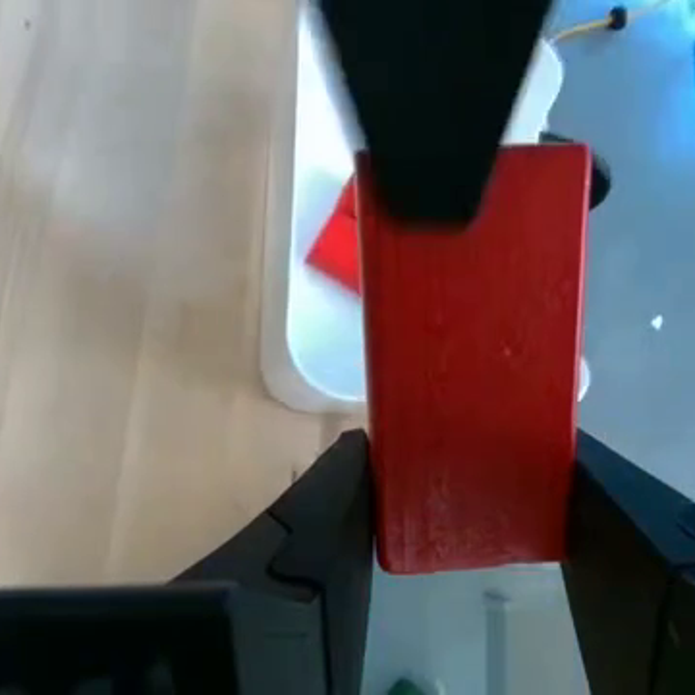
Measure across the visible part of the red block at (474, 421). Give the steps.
Physical span ≈ 4.9 cm
Opposite edges: (470, 224), (478, 568)
Apparent span = sqrt((478 - 470)^2 + (568 - 224)^2) = 344 px
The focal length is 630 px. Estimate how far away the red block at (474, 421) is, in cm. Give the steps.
Depth = focal length * physical span / apparent span = 630 * 4.9 / 344 = 9.0 cm
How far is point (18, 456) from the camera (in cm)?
25.4
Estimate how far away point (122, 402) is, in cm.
27.6
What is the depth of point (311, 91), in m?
0.357
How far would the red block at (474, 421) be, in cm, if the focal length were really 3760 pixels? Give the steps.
Depth = focal length * physical span / apparent span = 3760 * 4.9 / 344 = 53.6 cm
